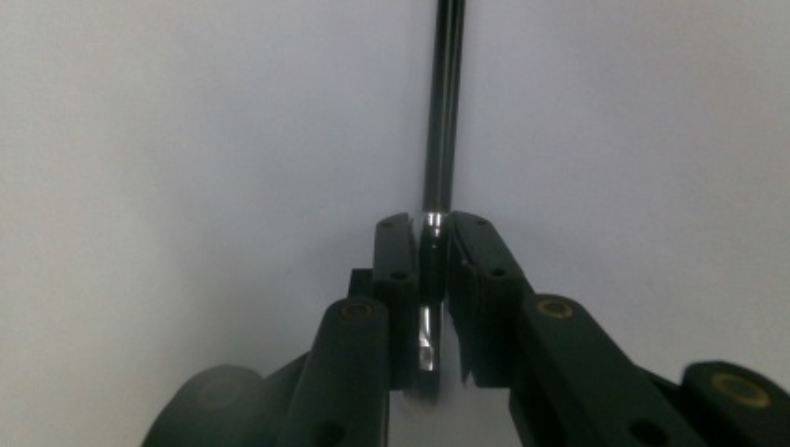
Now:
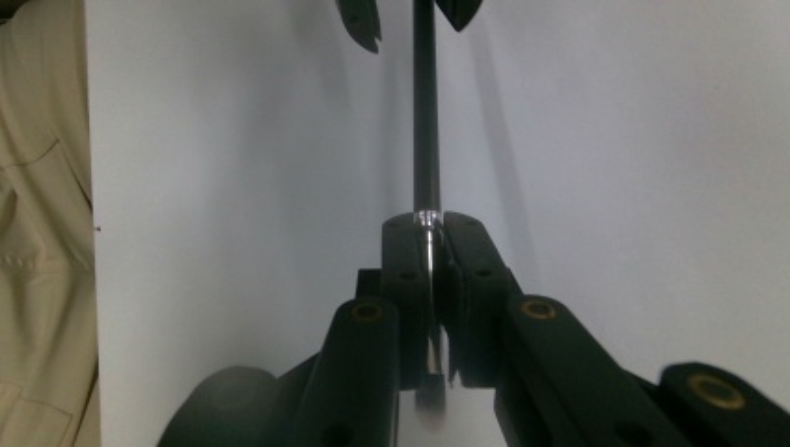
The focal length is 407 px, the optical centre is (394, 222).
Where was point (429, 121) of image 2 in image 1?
moved
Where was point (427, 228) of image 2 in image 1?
moved
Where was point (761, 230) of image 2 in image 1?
[574, 56]
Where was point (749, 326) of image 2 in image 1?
[606, 197]
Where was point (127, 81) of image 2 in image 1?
out of view
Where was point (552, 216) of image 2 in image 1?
[288, 159]
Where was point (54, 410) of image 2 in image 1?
out of view
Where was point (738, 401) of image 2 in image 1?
on the gripper
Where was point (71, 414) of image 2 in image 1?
out of view
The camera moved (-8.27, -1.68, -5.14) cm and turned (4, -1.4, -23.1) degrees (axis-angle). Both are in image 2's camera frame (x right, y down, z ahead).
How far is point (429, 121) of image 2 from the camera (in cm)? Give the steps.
Match in image 1: it moved, so can't triangulate
Depth ≈ 9.3 cm
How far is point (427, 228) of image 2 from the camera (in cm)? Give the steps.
Match in image 1: it moved, so can't triangulate
Depth ≈ 9.3 cm
